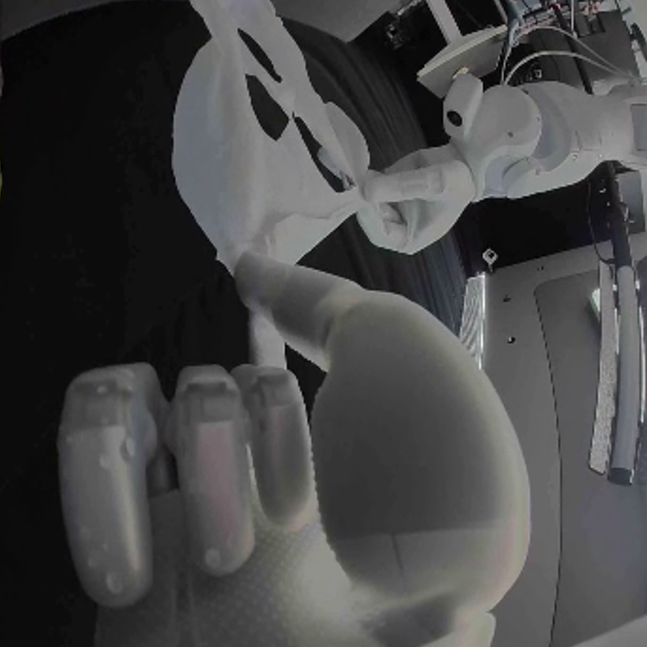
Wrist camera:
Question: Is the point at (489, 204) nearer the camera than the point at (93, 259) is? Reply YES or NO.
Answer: NO

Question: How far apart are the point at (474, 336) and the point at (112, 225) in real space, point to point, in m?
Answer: about 2.46 m

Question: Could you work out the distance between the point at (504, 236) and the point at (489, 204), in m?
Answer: about 0.34 m

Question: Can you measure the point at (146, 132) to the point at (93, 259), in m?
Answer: about 0.25 m

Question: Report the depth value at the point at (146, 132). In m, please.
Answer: about 0.41 m

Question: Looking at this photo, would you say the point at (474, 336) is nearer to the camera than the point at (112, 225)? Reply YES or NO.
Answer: NO

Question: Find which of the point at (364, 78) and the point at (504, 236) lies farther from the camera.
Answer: the point at (504, 236)

